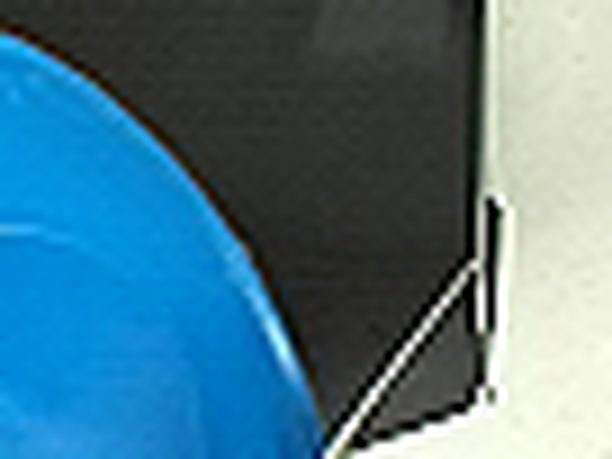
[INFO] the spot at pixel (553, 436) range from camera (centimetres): 69.1
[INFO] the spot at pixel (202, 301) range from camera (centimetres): 15.5
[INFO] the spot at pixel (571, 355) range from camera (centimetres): 69.3
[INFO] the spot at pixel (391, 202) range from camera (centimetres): 40.9
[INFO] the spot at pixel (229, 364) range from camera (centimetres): 15.5
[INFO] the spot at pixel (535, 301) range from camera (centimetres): 69.8
